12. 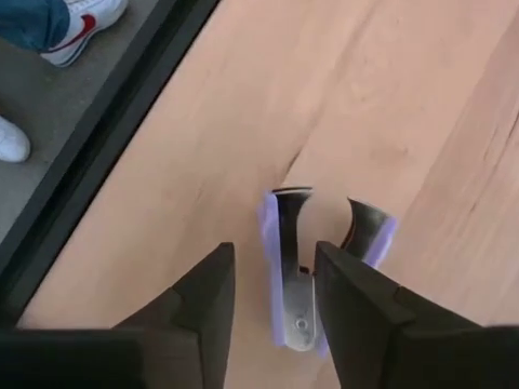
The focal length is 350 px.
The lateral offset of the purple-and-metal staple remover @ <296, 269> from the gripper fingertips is 0.3 inches to the right.
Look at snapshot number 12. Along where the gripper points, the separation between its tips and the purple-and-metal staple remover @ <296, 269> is 0.2 inches.
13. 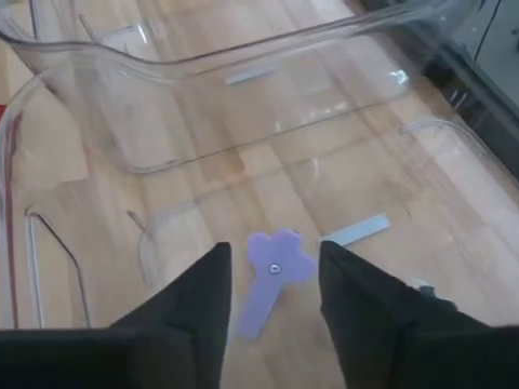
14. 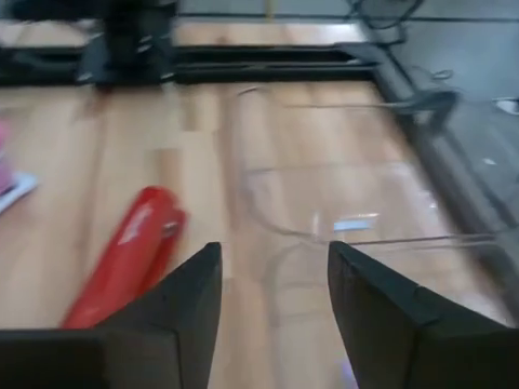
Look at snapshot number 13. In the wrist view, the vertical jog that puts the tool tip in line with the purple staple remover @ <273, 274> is 1.7 inches down.
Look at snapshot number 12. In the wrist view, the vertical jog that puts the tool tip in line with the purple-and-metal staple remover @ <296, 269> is 0.3 inches down.
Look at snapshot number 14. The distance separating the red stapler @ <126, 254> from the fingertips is 7.5 inches.
